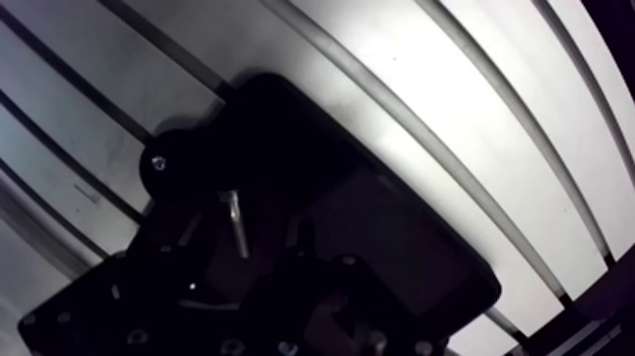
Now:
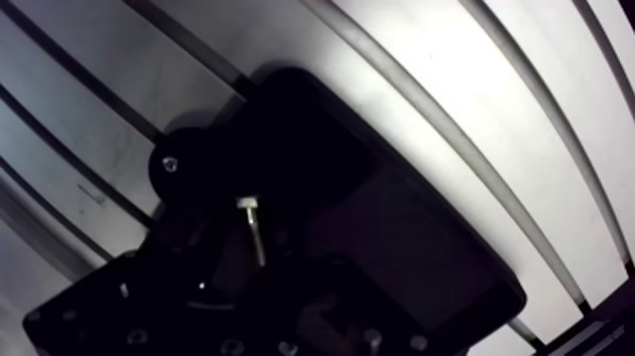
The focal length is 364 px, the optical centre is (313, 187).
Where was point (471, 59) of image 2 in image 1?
[435, 60]
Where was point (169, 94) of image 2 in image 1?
[158, 99]
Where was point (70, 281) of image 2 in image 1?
[69, 279]
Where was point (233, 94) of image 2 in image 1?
[216, 98]
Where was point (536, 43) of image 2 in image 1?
[498, 43]
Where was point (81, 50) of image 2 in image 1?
[78, 60]
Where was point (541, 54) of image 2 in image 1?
[504, 53]
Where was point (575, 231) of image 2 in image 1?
[548, 223]
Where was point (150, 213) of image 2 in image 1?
[141, 210]
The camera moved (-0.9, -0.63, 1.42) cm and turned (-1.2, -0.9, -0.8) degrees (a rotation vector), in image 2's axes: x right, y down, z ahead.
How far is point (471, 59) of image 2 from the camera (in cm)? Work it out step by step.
Same point in image 1: (435, 60)
Lens distortion: too large to triangulate
Depth ≈ 14.6 cm
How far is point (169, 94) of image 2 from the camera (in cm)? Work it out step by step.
Same point in image 1: (158, 99)
Lens distortion: too large to triangulate
Depth ≈ 16.1 cm
